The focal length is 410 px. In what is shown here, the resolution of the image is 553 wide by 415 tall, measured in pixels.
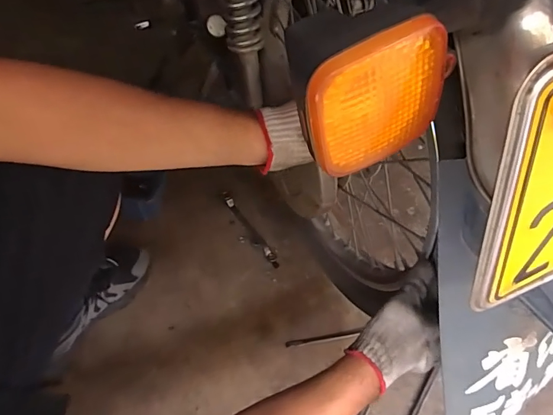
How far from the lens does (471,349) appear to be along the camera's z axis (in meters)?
0.326

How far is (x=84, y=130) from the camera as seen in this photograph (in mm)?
347

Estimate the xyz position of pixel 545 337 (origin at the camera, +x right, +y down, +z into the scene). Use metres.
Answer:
(0.227, 0.109, 0.336)

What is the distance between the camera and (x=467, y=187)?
287 mm

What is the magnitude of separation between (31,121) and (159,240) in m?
0.538

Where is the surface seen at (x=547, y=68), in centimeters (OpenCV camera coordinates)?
(10.8, -5.5, 16.1)

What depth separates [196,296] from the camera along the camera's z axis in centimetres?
79.5

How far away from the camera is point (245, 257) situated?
842mm

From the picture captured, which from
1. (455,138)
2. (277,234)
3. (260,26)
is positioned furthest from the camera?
(277,234)

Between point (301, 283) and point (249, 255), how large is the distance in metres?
0.123

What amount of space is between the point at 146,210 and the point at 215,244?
0.165 metres

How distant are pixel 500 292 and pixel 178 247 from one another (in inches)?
27.33

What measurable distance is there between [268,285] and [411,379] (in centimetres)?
31.2

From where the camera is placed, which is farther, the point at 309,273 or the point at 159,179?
the point at 159,179

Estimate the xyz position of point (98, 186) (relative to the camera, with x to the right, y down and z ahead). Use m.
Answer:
(-0.212, -0.025, 0.491)

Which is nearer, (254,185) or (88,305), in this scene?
(88,305)

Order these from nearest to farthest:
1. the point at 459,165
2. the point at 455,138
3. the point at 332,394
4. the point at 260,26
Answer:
the point at 459,165 < the point at 455,138 < the point at 332,394 < the point at 260,26

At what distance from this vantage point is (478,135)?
0.268 m

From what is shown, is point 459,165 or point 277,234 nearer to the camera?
point 459,165

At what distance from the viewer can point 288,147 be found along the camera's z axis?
35.6 cm

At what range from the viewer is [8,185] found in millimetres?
453

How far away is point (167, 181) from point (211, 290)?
269 mm

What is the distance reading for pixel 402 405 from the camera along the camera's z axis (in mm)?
687
